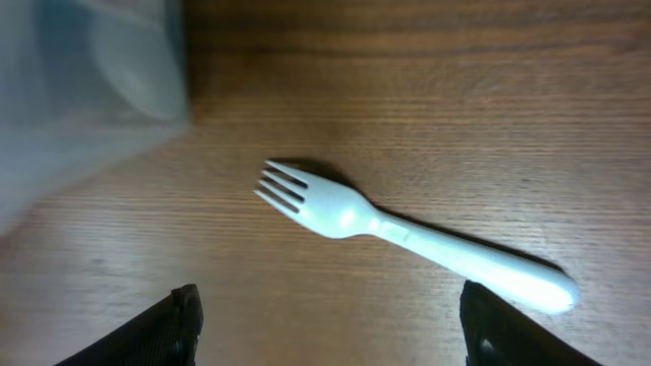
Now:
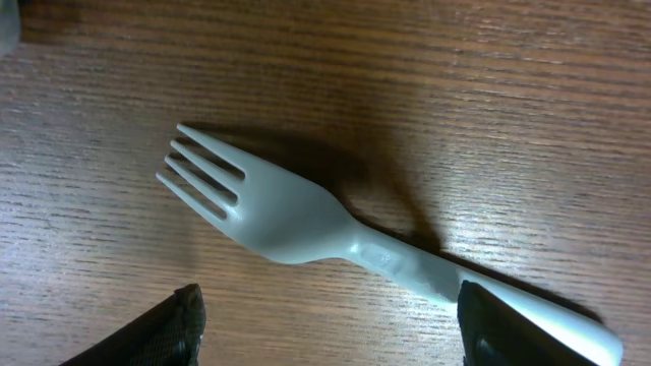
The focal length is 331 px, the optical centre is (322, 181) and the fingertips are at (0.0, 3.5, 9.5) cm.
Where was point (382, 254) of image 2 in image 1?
[396, 230]
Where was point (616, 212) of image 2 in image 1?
[552, 191]
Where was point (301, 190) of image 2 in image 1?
[340, 192]
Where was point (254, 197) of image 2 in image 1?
[313, 198]
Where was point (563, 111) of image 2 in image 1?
[498, 129]
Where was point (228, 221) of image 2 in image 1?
[299, 214]
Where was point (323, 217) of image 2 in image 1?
[356, 208]
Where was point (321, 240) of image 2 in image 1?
[355, 223]
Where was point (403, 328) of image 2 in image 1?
[419, 285]
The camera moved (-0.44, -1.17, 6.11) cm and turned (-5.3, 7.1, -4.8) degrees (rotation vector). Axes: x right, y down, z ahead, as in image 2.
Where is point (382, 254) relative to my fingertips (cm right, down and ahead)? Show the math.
In image 1: (396, 230)
Lens distortion: small
Without the rotation = (396, 230) rotated by (5.3, -7.1, 4.8) degrees = (350, 203)
Shift in y = 203 − 254 = -51 px
Pixels from centre = 203 − 181 = 22 px
Depth = (focal length × move down − pixels from centre × move ahead) ÷ shift = (331 × (-1.17) − 22 × 6.11) ÷ (-51) = (-387.27 − 134.42) ÷ (-51) = -521.69 ÷ (-51) = 10.2 cm
Right of the camera = (x − centre x) × depth ÷ focal length = (382 − 322) × 10.2 ÷ 331 = 1.8 cm
Down from the camera = (y − centre y) × depth ÷ focal length = (254 − 181) × 10.2 ÷ 331 = 2.2 cm
From the fingertips = (right, down, depth) − fingertips = (1.8, 2.2, 10.2) − (0.0, 3.5, 9.5) = (1.8, -1.3, 0.7) cm
Would the fingertips close on that exact spot? maybe
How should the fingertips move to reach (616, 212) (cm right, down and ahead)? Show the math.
In image 1: (552, 191)
Lens distortion: small
Without the rotation = (552, 191) rotated by (5.3, -7.1, 4.8) degrees = (495, 177)
Shift in x = 495 − 616 = -121 px
Pixels from centre = 495 − 322 = 173 px
Depth = (focal length × move right − pixels from centre × move ahead) ÷ shift = (331 × (-0.44) − 173 × 6.11) ÷ (-121) = (-145.64 − 1057.03) ÷ (-121) = -1202.67 ÷ (-121) = 9.9 cm
Right of the camera = (x − centre x) × depth ÷ focal length = (616 − 322) × 9.9 ÷ 331 = 8.8 cm
Down from the camera = (y − centre y) × depth ÷ focal length = (212 − 181) × 9.9 ÷ 331 = 0.9 cm
From the fingertips = (right, down, depth) − fingertips = (8.8, 0.9, 9.9) − (0.0, 3.5, 9.5) = (8.8, -2.6, 0.4) cm
Would the fingertips close on that exact spot? no
